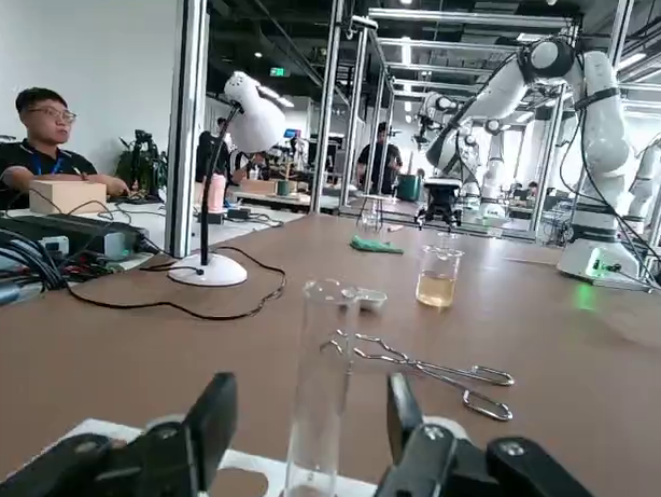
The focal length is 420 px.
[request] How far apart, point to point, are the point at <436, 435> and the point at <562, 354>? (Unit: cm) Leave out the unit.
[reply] 58.2
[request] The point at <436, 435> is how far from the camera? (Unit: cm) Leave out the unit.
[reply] 10.1
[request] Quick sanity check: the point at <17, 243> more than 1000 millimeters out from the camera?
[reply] no
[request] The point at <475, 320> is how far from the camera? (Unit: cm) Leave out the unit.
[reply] 69.2
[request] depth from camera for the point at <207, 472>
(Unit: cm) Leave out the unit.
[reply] 11.5
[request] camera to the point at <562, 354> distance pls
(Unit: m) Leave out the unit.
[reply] 0.586
